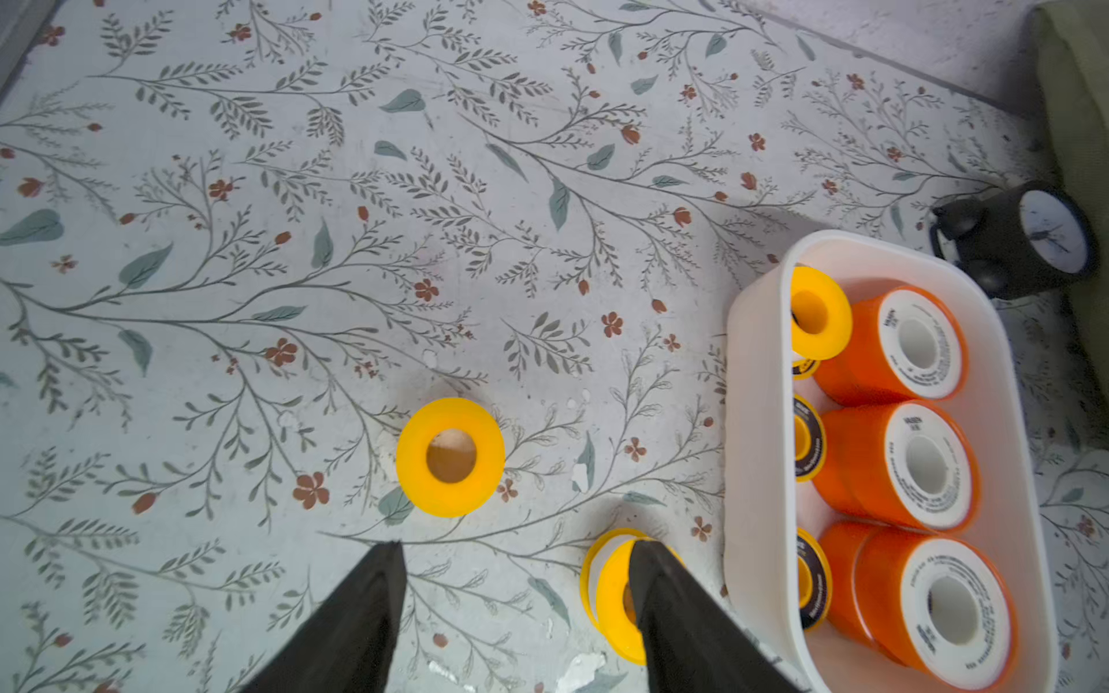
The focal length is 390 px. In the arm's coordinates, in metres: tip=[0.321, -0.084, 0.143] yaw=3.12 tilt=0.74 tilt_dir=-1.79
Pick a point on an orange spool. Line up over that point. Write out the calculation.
Orange spool: at (903, 359)
Spot straight below the gripper: (490, 502)
Offset right in the image ≈ 0.252 m
Offset up in the image ≈ 0.075 m
Image right, in the arm's axes = (cos(yaw), sin(yaw)) = (cos(3.12), sin(3.12)) = (-1.000, 0.022)
Image up, in the arm's axes = (-sin(yaw), cos(yaw)) = (-0.022, -1.000)
Move = offset right × image right + offset up × image up = 0.252 × (-1.000, 0.022) + 0.075 × (-0.022, -1.000) = (-0.254, -0.069) m
Goal = tip + move = (0.321, -0.084) + (-0.254, -0.069) = (0.067, -0.153) m
Distance to move = √((-0.254)² + (-0.069)²) = 0.263 m
Already lined up (within 0.02 m)? 0.263 ≥ 0.02, so no
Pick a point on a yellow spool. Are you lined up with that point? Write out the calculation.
Yellow spool: at (445, 499)
Spot straight below the gripper: (490, 502)
Offset right in the image ≈ -0.023 m
Offset up in the image ≈ 0.002 m
Image right, in the arm's axes = (cos(yaw), sin(yaw)) = (cos(3.12), sin(3.12)) = (-1.000, 0.022)
Image up, in the arm's axes = (-sin(yaw), cos(yaw)) = (-0.022, -1.000)
Move = offset right × image right + offset up × image up = -0.023 × (-1.000, 0.022) + 0.002 × (-0.022, -1.000) = (0.023, -0.003) m
Goal = tip + move = (0.321, -0.084) + (0.023, -0.003) = (0.344, -0.087) m
Distance to move = √(0.023² + (-0.003)²) = 0.023 m
Lined up (within 0.02 m)? 0.023 ≥ 0.02, so no
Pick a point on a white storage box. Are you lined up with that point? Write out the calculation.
White storage box: at (771, 503)
Spot straight below the gripper: (490, 502)
Offset right in the image ≈ 0.143 m
Offset up in the image ≈ -0.001 m
Image right, in the arm's axes = (cos(yaw), sin(yaw)) = (cos(3.12), sin(3.12)) = (-1.000, 0.022)
Image up, in the arm's axes = (-sin(yaw), cos(yaw)) = (-0.022, -1.000)
Move = offset right × image right + offset up × image up = 0.143 × (-1.000, 0.022) + (-0.001) × (-0.022, -1.000) = (-0.143, 0.004) m
Goal = tip + move = (0.321, -0.084) + (-0.143, 0.004) = (0.178, -0.080) m
Distance to move = √((-0.143)² + 0.004²) = 0.143 m
Lined up (within 0.02 m)? 0.143 ≥ 0.02, so no
